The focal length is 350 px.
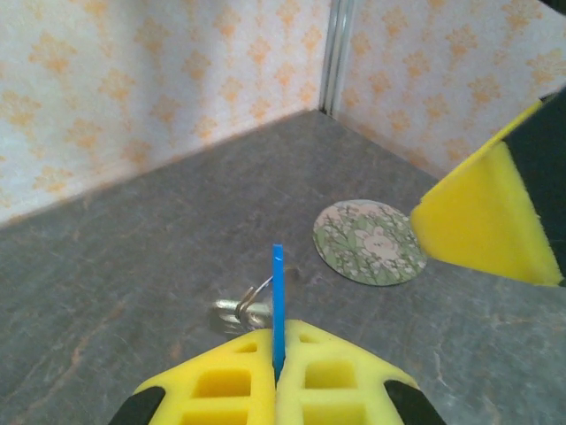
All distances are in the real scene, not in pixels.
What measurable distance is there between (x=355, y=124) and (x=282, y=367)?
2.864 feet

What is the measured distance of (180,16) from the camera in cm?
56.1

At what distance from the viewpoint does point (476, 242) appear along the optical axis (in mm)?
91

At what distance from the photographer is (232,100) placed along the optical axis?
0.717 meters

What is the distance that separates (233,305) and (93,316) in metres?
0.176

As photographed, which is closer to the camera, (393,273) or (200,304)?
(200,304)

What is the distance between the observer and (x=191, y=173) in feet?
2.151

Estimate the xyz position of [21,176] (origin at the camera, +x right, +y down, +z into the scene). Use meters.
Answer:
(-0.400, -0.057, 0.536)

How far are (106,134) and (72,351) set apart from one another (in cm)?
35.2

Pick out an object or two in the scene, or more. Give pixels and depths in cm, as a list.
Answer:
- small silvery key (232, 315): 44.7 cm
- green patterned round coaster (370, 242): 54.6 cm
- thin bright blue tag (279, 287): 8.3 cm

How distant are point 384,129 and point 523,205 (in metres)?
0.787

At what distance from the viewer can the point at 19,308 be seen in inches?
17.29

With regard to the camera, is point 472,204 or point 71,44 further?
point 71,44

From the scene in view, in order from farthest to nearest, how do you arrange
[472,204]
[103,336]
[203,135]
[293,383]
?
[203,135], [103,336], [472,204], [293,383]

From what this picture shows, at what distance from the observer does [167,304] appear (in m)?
0.454

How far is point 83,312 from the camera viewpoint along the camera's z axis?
439 millimetres

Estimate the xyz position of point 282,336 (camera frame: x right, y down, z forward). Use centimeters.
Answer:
(0.1, 2.7, 7.7)

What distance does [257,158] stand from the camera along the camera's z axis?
702 mm
